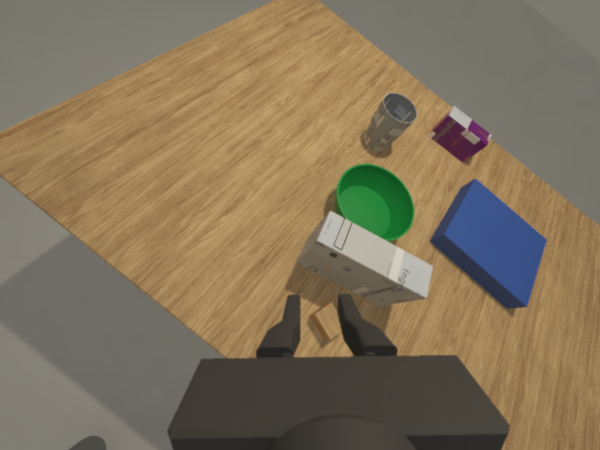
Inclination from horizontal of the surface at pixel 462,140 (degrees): 90 deg
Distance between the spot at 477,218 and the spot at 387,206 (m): 0.179 m
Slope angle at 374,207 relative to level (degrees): 0 deg
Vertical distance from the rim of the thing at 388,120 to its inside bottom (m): 0.084 m
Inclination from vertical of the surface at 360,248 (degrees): 90 deg
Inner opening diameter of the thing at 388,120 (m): 0.067 m
